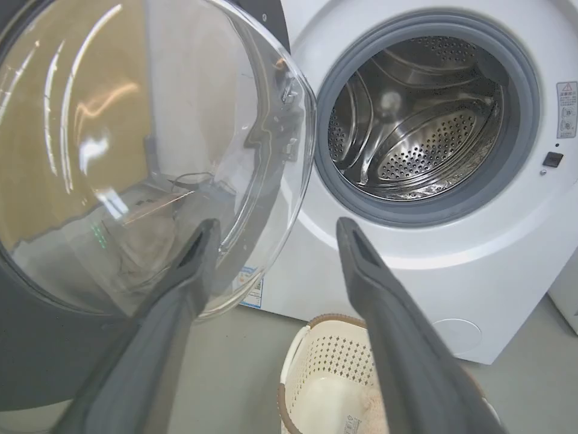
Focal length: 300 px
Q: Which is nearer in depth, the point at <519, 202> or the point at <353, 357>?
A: The point at <519, 202>.
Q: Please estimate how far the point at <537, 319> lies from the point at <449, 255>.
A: About 52.6 cm.
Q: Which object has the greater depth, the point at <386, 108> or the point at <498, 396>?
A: The point at <386, 108>.
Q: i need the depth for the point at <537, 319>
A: About 81.3 cm.
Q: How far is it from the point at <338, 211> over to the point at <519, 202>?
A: About 30.2 cm.
